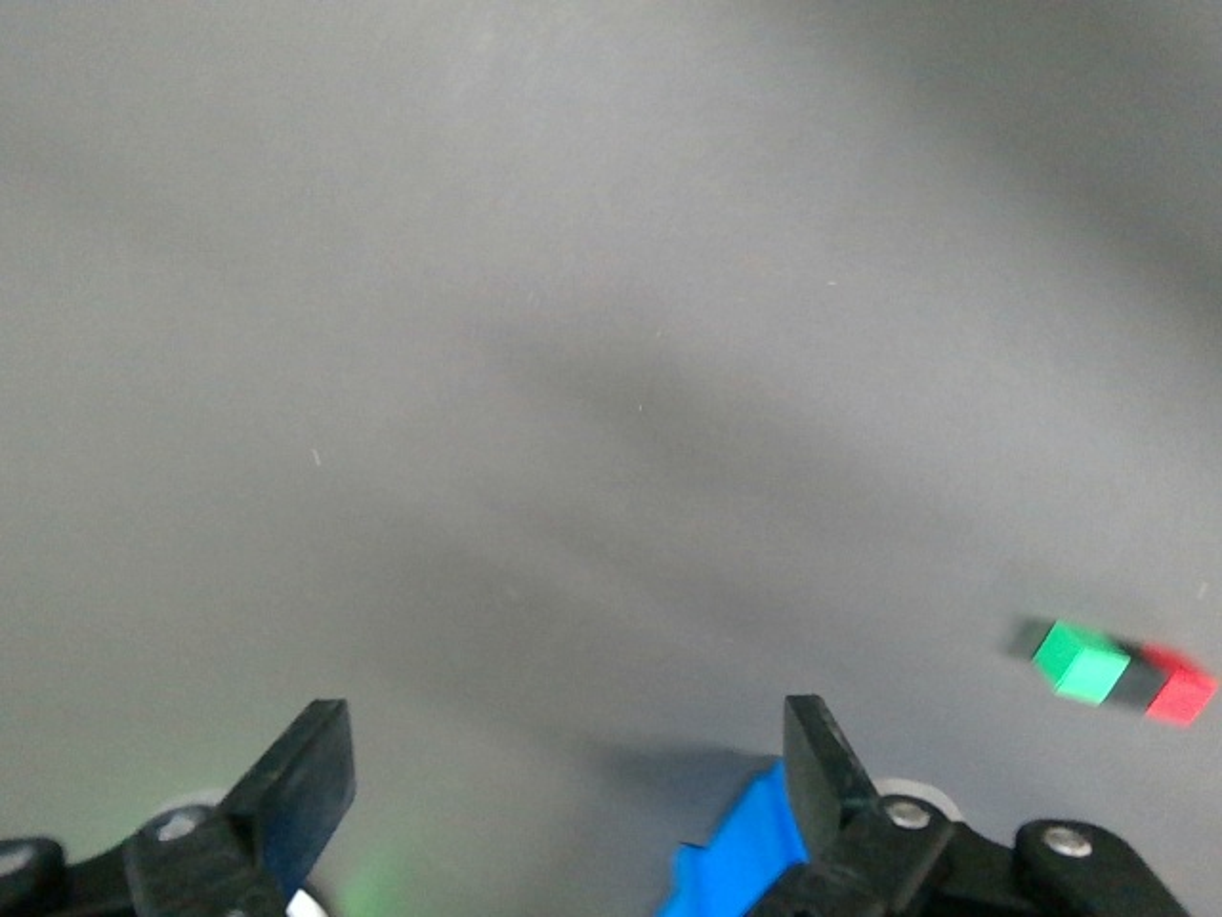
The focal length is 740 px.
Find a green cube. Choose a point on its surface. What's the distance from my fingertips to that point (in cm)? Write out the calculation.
Where the fingertips would meet: pixel (570, 746), depth ≈ 16.4 cm
Green cube: pixel (1079, 660), depth ≈ 50.2 cm
Forward = object depth - fingertip depth = 50.2 - 16.4 = 33.8 cm
Right of the fingertips ≈ 32.7 cm
Down from the fingertips ≈ 7.0 cm
Distance = √(forward² + right² + down²) = √(33.8² + 32.7² + 7.0²) = 47.5 cm
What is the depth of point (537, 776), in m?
0.580
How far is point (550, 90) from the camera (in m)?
0.398
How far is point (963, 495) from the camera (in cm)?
48.5
